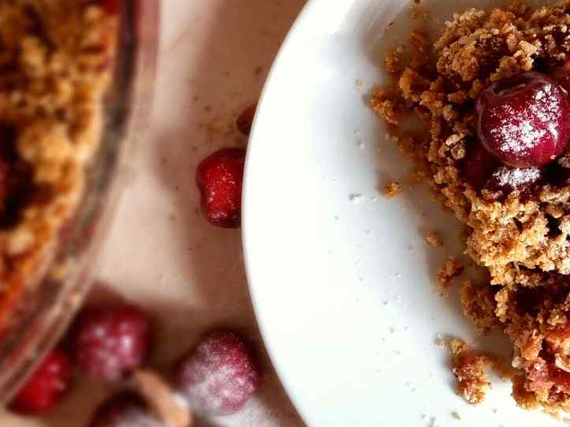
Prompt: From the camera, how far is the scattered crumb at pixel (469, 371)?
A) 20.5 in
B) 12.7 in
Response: B) 12.7 in

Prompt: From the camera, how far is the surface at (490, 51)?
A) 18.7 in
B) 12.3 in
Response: B) 12.3 in

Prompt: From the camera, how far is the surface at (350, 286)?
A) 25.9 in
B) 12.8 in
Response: B) 12.8 in

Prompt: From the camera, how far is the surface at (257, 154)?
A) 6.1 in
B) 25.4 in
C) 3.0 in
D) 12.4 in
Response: D) 12.4 in

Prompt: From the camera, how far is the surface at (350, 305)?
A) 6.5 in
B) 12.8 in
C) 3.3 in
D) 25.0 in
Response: B) 12.8 in

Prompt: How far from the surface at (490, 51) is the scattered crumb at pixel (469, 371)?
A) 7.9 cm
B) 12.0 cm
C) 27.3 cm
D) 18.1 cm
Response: A) 7.9 cm

